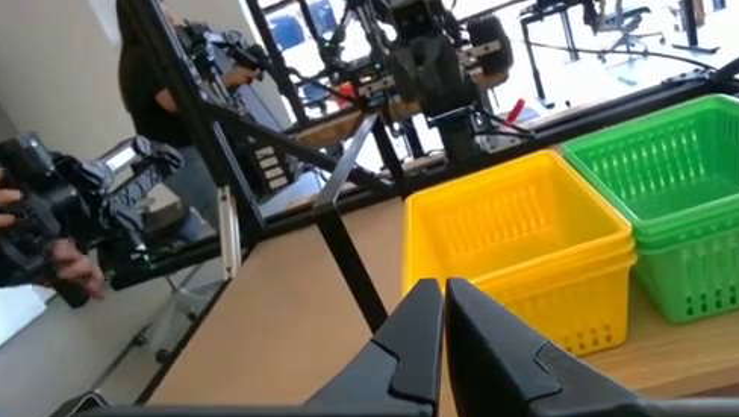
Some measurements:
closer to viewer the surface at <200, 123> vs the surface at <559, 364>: The surface at <559, 364>.
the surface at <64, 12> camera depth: 327.7 cm.
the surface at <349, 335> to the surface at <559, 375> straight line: 39.5 cm.
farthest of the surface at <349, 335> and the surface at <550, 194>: The surface at <349, 335>.
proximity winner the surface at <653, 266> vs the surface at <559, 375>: The surface at <559, 375>.
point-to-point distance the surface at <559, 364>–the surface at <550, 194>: 32.7 cm.
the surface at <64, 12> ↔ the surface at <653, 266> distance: 388.0 cm.
